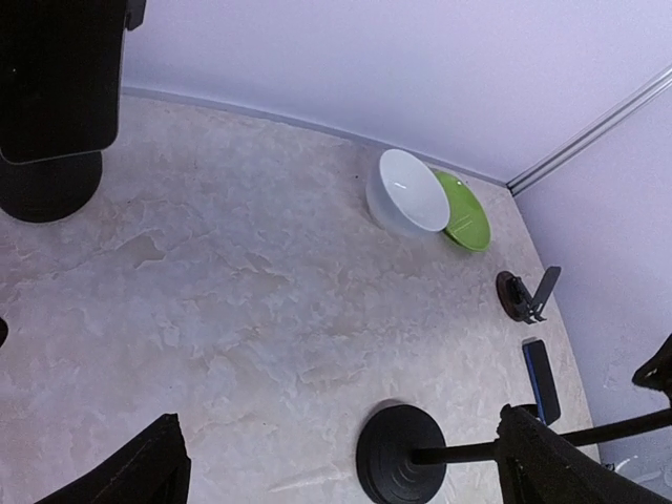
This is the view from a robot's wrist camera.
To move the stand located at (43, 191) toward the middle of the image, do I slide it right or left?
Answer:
right
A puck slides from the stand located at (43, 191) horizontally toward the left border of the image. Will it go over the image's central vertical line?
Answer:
no
